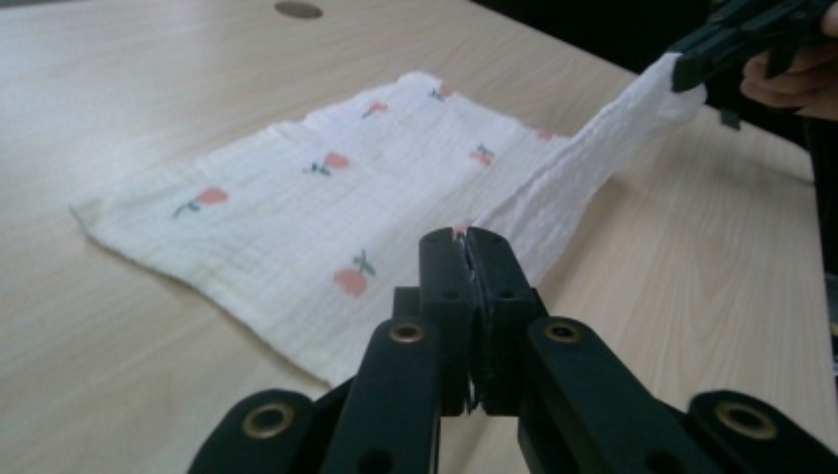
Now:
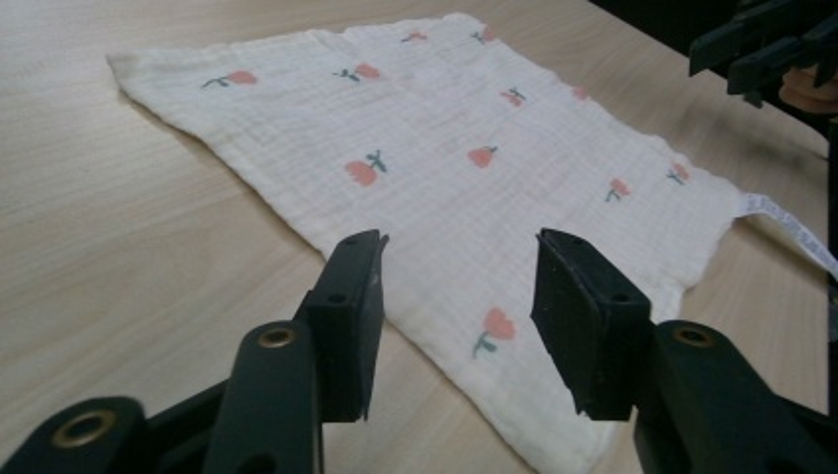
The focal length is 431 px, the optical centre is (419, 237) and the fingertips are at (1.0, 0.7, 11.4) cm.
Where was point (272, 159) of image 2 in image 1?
[259, 288]
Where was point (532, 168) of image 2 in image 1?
[518, 234]
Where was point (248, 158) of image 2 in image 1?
[234, 292]
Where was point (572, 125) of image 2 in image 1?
[544, 172]
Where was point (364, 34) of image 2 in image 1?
[325, 117]
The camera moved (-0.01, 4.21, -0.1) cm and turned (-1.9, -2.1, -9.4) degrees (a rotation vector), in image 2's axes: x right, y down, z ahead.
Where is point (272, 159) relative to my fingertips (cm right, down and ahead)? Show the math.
Match in image 1: (259, 288)
Lens distortion: small
Corrected for the turn = (259, 288) rotated by (1.9, 2.1, 9.4) degrees = (272, 248)
Disparity in y = 248 - 159 = 89 px
Pixels from centre = 248 - 237 = 11 px
Depth = (focal length * move down - pixels from centre * move ahead) / disparity = (431 * 4.21 - 11 * (-0.1)) / 89 = (1814.51 - (-1.1)) / 89 = 1815.61 / 89 = 20.4 cm
Right of the camera = (x - centre x) * depth / focal length = (272 - 419) * 20.4 / 431 = -7.0 cm
Down from the camera = (y - centre y) * depth / focal length = (159 - 237) * 20.4 / 431 = -3.7 cm
Offset = (right, down, depth) - fingertips = (-7.0, -3.7, 20.4) - (1.0, 0.7, 11.4) = (-8.0, -4.4, 9.0) cm
Would closing now pinch that exact spot? no
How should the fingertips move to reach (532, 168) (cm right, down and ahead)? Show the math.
Match in image 1: (518, 234)
Lens distortion: small
Corrected for the turn = (518, 234) rotated by (1.9, 2.1, 9.4) degrees = (535, 237)
Disparity in y = 237 - 168 = 69 px
Pixels from centre = 237 - 237 = 0 px
Depth = (focal length * move down - pixels from centre * move ahead) / disparity = (431 * 4.21 - 0 * (-0.1)) / 69 = (1814.51 - 0) / 69 = 1814.51 / 69 = 26.3 cm
Right of the camera = (x - centre x) * depth / focal length = (532 - 419) * 26.3 / 431 = 6.9 cm
Down from the camera = (y - centre y) * depth / focal length = (168 - 237) * 26.3 / 431 = -4.2 cm
Offset = (right, down, depth) - fingertips = (6.9, -4.2, 26.3) - (1.0, 0.7, 11.4) = (5.9, -4.9, 14.9) cm
Would closing now pinch that exact spot? no
